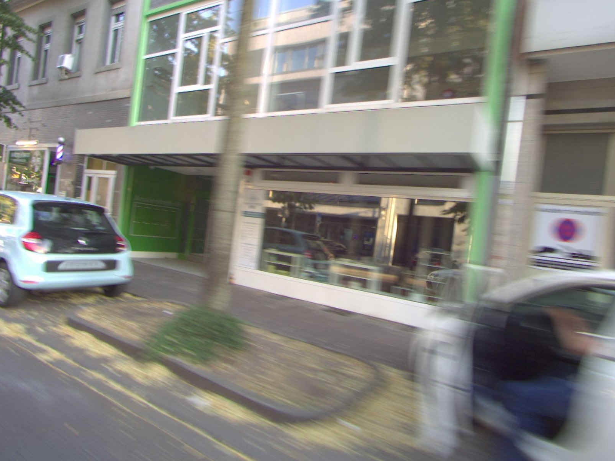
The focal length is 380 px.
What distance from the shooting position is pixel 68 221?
6.68 meters

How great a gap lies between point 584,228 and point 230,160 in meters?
5.70

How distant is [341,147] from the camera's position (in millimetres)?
5766

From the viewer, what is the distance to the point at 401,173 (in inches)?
261

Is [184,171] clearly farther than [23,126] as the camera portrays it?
No

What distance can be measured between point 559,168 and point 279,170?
5227mm

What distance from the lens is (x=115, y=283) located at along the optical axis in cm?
614

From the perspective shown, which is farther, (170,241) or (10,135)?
(10,135)

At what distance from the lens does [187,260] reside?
12390mm

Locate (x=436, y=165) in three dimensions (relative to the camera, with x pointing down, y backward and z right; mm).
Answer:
(-1023, -6120, 2103)

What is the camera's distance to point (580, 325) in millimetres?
2587

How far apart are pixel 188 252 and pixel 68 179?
185 inches

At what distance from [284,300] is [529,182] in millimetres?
4737

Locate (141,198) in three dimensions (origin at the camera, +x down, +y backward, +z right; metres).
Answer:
(-0.89, -11.34, -4.82)

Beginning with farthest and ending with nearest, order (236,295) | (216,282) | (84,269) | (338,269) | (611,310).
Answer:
(338,269)
(236,295)
(84,269)
(216,282)
(611,310)

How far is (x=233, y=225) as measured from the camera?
4.35m

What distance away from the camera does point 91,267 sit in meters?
5.79

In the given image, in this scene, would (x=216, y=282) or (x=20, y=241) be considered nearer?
(x=216, y=282)

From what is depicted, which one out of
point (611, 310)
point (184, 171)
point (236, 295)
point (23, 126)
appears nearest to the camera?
point (611, 310)

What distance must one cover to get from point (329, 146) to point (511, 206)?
2.92 meters

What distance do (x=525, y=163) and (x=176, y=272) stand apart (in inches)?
310

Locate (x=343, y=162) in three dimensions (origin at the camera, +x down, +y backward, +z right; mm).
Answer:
(-1228, -7105, 672)

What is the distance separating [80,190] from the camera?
1294cm
